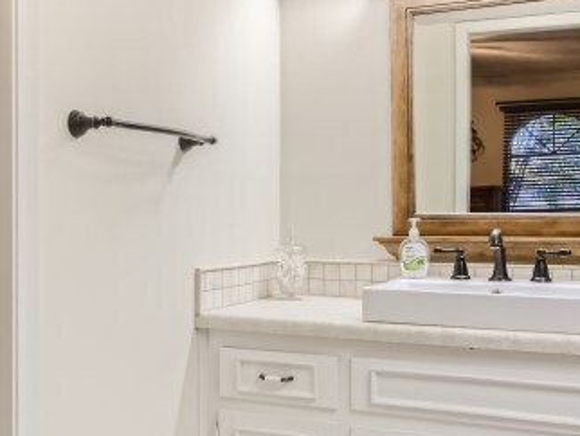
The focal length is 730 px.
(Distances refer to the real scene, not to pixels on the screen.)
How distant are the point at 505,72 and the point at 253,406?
4.31 ft

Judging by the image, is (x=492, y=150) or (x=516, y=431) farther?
(x=492, y=150)

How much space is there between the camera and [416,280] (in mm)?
2274

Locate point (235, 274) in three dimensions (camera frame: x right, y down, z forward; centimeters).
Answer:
(-17, 18, 225)

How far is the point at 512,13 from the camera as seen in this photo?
239 centimetres

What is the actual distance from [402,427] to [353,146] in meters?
1.06

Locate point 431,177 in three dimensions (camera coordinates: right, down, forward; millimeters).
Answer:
(468, -135, 2485)

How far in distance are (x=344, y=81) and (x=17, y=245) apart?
1516mm

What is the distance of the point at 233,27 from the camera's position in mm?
2308

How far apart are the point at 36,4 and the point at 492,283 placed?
1461 millimetres

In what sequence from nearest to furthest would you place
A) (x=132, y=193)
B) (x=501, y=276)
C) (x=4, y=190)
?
(x=4, y=190) → (x=132, y=193) → (x=501, y=276)

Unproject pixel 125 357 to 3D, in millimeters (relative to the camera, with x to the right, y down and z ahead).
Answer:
(-396, 335, 1715)

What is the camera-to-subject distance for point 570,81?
232cm

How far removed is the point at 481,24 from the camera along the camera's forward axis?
2426 millimetres

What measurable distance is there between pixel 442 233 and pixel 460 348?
2.32ft

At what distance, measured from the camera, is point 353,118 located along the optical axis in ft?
8.46

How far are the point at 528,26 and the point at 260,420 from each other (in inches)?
58.1

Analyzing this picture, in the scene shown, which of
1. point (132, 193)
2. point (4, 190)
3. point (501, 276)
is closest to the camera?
point (4, 190)

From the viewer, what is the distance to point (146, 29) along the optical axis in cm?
182

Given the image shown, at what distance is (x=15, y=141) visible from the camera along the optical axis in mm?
1373

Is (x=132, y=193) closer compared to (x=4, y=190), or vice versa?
(x=4, y=190)

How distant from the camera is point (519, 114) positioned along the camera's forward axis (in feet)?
7.77

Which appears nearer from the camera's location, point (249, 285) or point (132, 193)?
point (132, 193)
